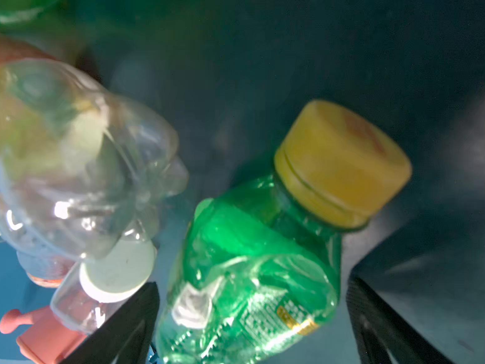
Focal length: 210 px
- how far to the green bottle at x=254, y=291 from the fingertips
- around 0.8 in
